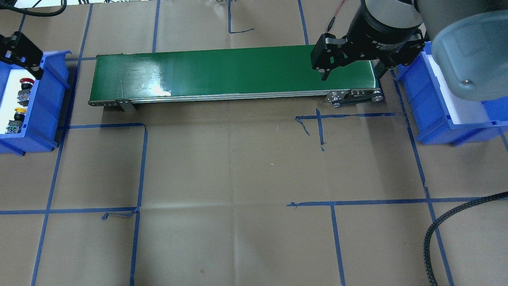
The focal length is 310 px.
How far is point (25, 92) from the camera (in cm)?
88.8
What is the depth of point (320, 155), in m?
0.83
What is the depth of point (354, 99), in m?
0.84
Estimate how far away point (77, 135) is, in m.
0.89
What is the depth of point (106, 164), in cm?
85.3
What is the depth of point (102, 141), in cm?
88.0
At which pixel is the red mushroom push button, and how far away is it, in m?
(26, 83), 0.900 m
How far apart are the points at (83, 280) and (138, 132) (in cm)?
38.8
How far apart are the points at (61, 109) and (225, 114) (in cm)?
48.3
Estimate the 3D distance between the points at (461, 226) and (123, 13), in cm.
116.8
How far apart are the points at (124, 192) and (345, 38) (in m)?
0.65
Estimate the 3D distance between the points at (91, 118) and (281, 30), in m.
0.65
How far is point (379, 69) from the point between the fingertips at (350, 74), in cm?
4.6
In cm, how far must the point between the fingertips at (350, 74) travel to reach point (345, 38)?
10.3
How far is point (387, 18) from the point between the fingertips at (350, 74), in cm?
18.9
